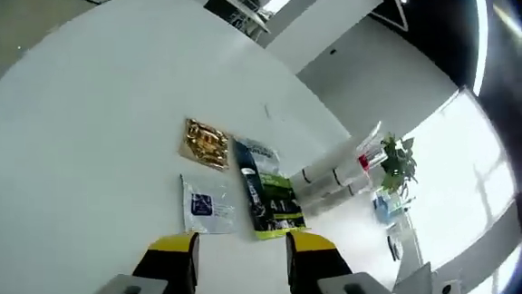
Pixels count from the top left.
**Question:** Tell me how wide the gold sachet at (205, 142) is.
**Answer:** ~2.4 inches

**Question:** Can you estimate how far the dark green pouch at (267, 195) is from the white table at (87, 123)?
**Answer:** ~9.2 inches

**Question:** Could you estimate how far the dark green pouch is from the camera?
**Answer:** ~10.0 inches

